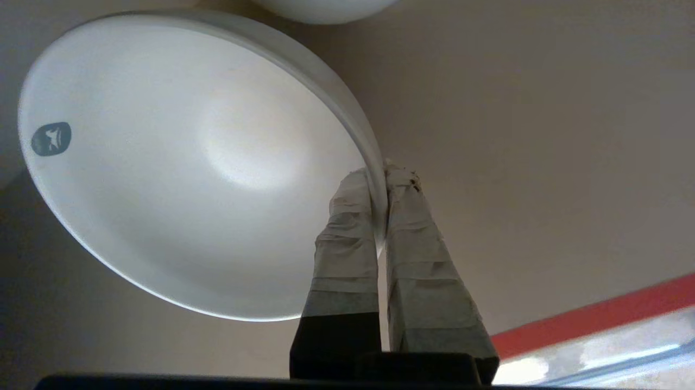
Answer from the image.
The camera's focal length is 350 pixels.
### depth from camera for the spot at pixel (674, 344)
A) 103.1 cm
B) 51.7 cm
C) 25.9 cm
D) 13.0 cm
C) 25.9 cm

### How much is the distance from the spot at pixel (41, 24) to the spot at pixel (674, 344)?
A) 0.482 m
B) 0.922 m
A) 0.482 m

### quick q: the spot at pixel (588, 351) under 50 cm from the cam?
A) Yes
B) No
A) Yes

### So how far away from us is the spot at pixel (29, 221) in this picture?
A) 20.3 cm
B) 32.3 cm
B) 32.3 cm

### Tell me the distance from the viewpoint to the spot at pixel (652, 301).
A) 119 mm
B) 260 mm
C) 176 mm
B) 260 mm

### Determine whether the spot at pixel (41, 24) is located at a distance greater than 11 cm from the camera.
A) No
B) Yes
B) Yes

